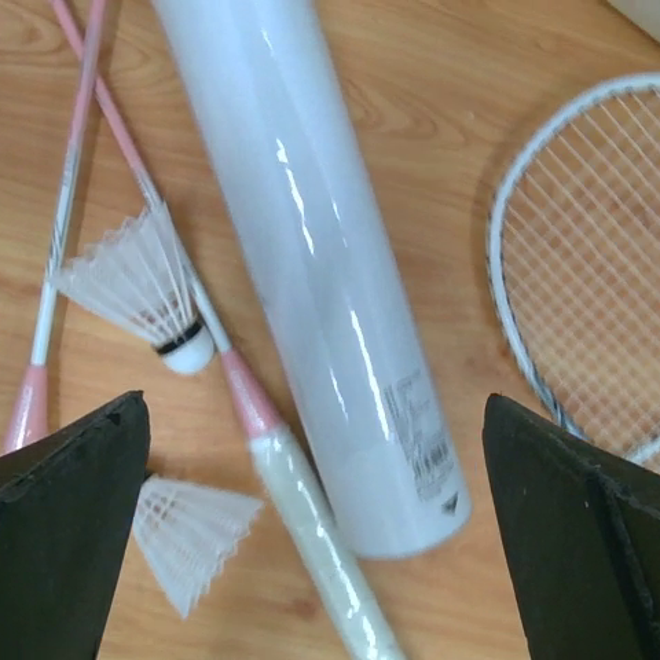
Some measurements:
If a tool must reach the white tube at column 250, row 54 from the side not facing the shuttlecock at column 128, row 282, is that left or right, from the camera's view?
right
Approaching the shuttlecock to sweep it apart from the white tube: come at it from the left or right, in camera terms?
right
